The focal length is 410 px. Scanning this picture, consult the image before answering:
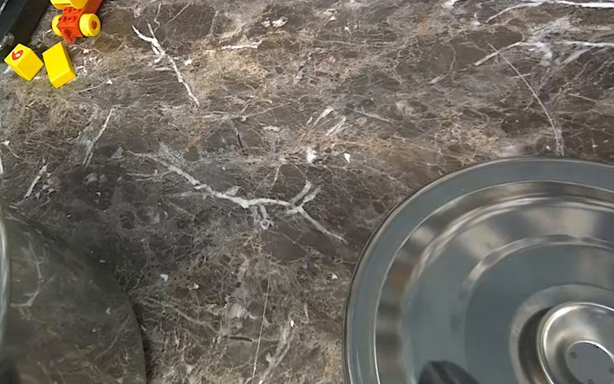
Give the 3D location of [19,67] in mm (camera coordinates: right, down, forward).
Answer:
(-344, -138, 422)

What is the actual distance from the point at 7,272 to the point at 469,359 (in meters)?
0.264

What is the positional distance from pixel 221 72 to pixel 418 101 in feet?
0.619

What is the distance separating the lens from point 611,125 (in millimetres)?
352

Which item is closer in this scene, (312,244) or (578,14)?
(312,244)

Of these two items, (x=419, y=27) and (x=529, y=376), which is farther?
(x=419, y=27)

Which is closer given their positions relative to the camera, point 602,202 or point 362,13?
point 602,202

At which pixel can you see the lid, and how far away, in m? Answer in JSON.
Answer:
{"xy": [522, 222], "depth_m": 0.323}

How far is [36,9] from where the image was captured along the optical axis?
0.477 meters

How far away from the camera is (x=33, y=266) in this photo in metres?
0.174

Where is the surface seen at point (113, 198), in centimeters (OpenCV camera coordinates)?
(-18.3, 0.7, 36.4)

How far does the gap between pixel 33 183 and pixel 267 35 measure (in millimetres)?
288

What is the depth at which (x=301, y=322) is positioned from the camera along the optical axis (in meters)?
0.311

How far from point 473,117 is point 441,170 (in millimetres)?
52

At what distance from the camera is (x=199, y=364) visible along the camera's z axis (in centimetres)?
30.2

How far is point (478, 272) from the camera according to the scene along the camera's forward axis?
31.2 centimetres

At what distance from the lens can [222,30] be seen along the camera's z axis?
44.0cm

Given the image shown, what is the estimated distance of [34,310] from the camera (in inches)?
6.62
